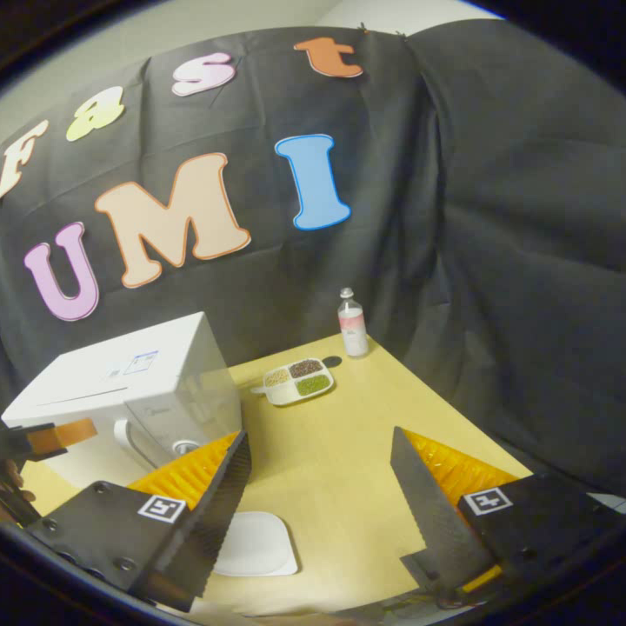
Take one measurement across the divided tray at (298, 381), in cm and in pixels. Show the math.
True size ≈ 17.2 cm
Opposite edges: (263, 393), (329, 372)
Apparent size = √((329 - 263)² + (393 - 372)²) = 69 px
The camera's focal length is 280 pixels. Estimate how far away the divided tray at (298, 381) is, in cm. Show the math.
Depth = focal length × true size / apparent size = 280 × 17.2 / 69 = 69.8 cm
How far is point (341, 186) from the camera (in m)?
0.720
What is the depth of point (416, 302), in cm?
94.6
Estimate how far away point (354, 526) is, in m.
0.276
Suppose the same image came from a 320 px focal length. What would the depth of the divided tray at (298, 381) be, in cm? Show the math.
Depth = focal length × true size / apparent size = 320 × 17.2 / 69 = 79.8 cm
